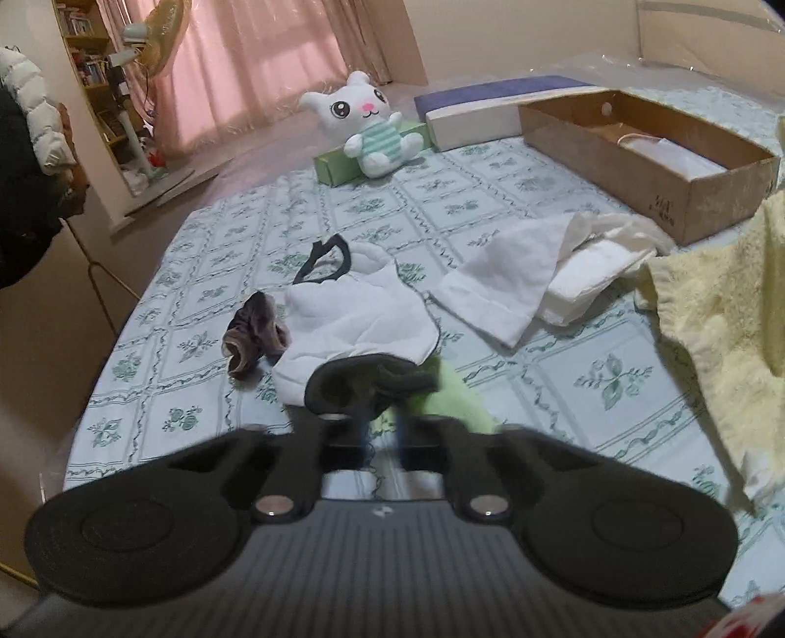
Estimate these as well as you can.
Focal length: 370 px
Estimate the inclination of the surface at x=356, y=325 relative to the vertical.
About 70 degrees
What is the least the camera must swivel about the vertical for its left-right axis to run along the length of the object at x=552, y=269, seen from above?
About 1 degree
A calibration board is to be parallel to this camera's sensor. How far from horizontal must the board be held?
About 49 degrees
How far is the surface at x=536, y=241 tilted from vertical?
About 50 degrees
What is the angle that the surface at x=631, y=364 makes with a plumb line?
About 90 degrees
